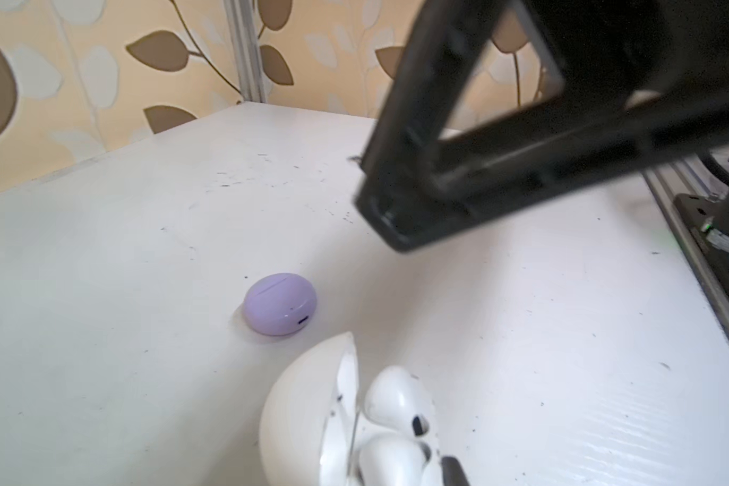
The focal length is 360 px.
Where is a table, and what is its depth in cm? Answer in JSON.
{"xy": [51, 342], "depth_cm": 23.3}
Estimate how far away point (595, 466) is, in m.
0.18
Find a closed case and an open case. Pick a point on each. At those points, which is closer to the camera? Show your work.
Closed case: pixel (281, 304), depth ~ 24.1 cm
Open case: pixel (306, 437), depth ~ 6.8 cm
Depths: 6.8 < 24.1
Closer: open case
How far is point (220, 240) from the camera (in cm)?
33.0
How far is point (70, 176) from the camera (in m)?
0.42
